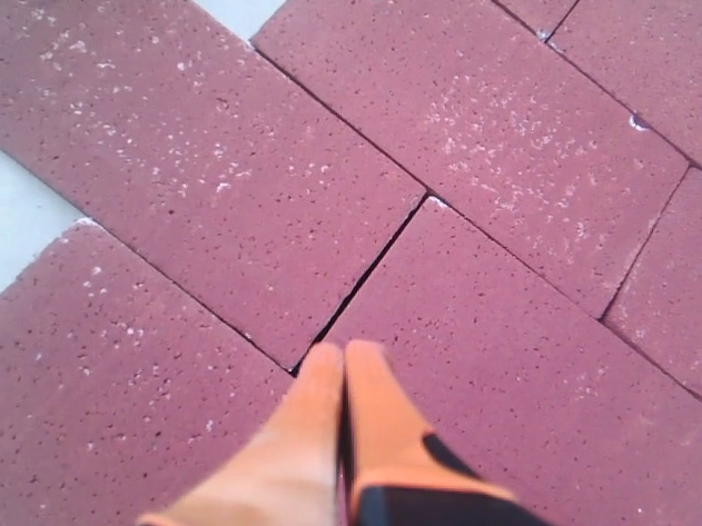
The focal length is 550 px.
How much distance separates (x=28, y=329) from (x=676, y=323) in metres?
0.324

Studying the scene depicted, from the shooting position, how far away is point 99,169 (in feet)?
0.855

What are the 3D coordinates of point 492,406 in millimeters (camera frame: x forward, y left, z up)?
(277, -70, -71)

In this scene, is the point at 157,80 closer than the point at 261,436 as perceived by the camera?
No

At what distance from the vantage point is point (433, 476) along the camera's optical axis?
0.071m

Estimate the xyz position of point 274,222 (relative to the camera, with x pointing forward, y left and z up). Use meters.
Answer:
(0.273, 0.038, 0.020)

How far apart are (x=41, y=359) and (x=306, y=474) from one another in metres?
0.213

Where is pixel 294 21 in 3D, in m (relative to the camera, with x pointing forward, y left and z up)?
(0.295, 0.031, 0.132)

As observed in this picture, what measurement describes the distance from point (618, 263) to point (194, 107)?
24.2 centimetres

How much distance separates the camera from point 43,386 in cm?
23.9

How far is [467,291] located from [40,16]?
0.837 feet

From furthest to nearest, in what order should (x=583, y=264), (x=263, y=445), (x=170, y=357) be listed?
(x=583, y=264) → (x=170, y=357) → (x=263, y=445)

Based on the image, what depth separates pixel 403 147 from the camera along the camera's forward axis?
29.4 cm

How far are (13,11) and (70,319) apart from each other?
15.6 cm

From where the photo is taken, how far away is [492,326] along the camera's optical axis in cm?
28.4

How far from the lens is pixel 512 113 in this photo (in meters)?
0.310

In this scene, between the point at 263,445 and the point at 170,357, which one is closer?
the point at 263,445

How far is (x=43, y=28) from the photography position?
26.8cm

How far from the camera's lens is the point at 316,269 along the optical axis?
0.273 metres

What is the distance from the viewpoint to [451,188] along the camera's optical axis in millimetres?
295

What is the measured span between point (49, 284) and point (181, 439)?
91 millimetres

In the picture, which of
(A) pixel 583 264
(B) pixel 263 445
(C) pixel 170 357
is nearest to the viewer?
(B) pixel 263 445
